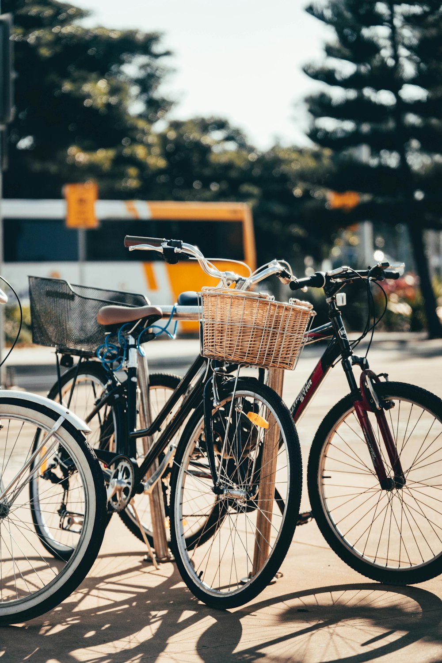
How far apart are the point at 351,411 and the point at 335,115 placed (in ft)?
61.2

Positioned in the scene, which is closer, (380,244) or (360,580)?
(360,580)

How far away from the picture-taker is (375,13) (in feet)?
65.8

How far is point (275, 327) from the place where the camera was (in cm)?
302

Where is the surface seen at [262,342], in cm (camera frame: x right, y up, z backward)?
(14, -4, -301)

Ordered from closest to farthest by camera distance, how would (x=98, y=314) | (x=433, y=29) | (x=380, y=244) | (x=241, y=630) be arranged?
(x=241, y=630) → (x=98, y=314) → (x=433, y=29) → (x=380, y=244)

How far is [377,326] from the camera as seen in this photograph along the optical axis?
75.0 feet

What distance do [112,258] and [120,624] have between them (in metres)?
18.9

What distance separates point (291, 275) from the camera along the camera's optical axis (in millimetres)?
3303

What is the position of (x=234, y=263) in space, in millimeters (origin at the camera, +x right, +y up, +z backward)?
(52, 269, -3422)

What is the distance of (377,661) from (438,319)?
18.4 meters

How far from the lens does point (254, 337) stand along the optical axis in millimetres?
3010

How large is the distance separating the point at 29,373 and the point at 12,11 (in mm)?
16165

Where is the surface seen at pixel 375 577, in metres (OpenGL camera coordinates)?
(0.60, -0.94, -3.31)

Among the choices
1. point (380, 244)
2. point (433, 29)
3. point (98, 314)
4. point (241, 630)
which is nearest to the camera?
point (241, 630)

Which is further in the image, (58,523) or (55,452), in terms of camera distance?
(58,523)

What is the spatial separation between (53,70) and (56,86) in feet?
1.96

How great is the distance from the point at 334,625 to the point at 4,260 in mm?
19009

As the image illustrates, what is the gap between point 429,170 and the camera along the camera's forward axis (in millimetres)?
20703

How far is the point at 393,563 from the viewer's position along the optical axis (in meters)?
3.45

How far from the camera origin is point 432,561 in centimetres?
320

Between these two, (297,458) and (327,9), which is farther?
(327,9)

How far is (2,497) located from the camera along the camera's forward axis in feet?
10.3
